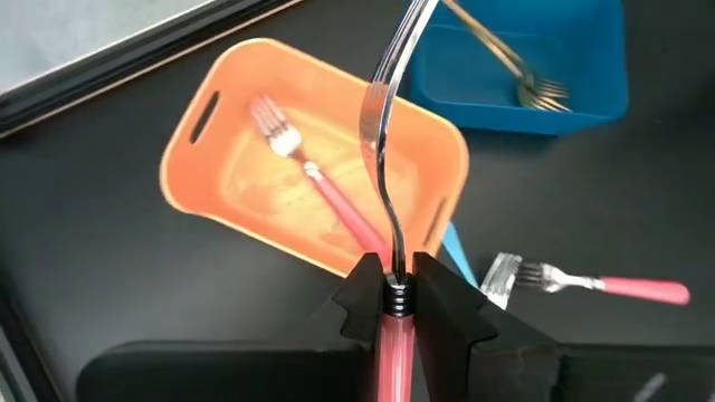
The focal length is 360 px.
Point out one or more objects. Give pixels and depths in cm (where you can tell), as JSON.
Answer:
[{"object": "pink-handled spoon", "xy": [381, 155]}, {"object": "orange bin", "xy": [192, 151], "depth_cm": 28.0}]

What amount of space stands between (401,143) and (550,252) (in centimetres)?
18.6

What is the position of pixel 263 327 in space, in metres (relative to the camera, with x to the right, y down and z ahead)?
(-0.087, 0.110, 0.322)

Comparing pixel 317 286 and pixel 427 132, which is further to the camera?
pixel 317 286

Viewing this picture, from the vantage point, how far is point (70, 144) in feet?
1.076

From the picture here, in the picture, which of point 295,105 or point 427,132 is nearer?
point 427,132

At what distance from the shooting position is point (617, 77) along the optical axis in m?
0.318

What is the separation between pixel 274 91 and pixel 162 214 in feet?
0.497

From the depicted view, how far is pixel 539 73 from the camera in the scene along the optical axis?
38.0cm

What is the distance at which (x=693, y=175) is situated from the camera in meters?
0.383

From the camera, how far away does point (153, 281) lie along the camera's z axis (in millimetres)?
319

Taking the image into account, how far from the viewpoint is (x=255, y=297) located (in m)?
0.325

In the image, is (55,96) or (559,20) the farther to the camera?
(559,20)

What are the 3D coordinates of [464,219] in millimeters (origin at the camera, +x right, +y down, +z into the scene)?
(101, 14, 352)

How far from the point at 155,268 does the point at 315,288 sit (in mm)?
143

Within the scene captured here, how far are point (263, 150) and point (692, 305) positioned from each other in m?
0.454

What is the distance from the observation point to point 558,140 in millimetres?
374

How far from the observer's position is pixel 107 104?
1.103 ft
